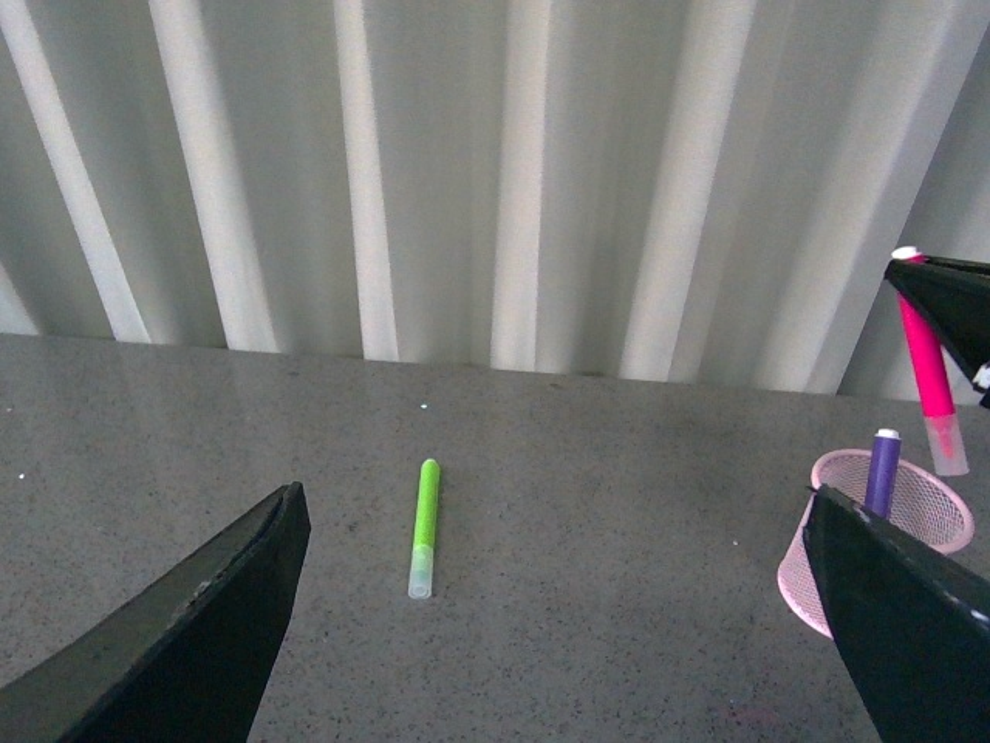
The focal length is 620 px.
Prompt: How deep is the purple pen located at x=885, y=457 relative to the fingertips, in the gripper's pointing direction, in mm? Tell me briefly.
Response: Approx. 235 millimeters.

Prompt: Do we move right or left to line up with the pink pen located at x=922, y=341? Tell me briefly.
Response: Right, as far as I can tell.

Prompt: Report the distance the pink pen located at x=922, y=341 lies ahead of the fingertips along the gripper's heading. Answer in mm. Tell me briefly.
Response: 187 millimeters along the approach axis.

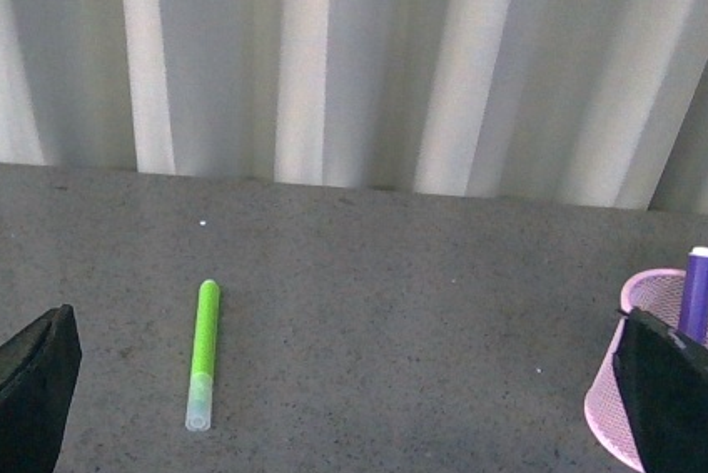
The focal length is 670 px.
Prompt: How deep is the purple pen located at x=702, y=269 relative to the fingertips, in the gripper's pointing direction, in mm? Tell me briefly.
Response: Approx. 245 millimeters.

Prompt: Do we move right or left to line up with the purple pen located at x=702, y=269? Tell me briefly.
Response: Right, as far as I can tell.

